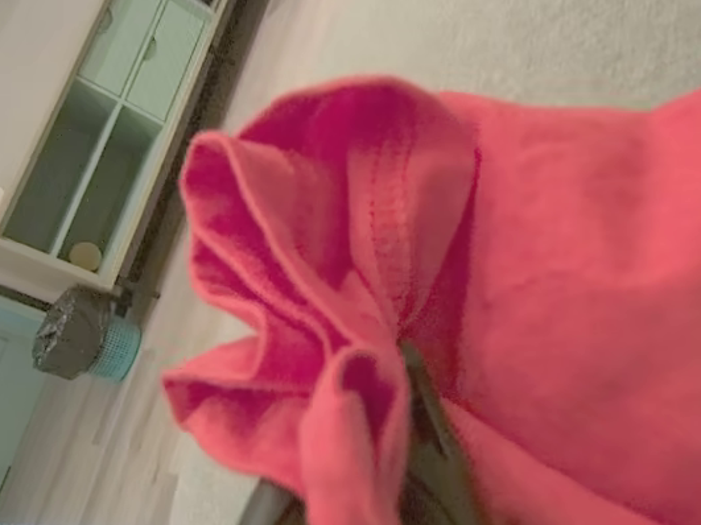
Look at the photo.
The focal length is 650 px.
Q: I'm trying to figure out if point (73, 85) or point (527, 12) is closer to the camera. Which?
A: Point (527, 12).
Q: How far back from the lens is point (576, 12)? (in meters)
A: 0.24 metres.
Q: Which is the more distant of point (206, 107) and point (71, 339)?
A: Point (206, 107).
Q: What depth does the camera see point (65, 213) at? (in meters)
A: 2.34 metres.
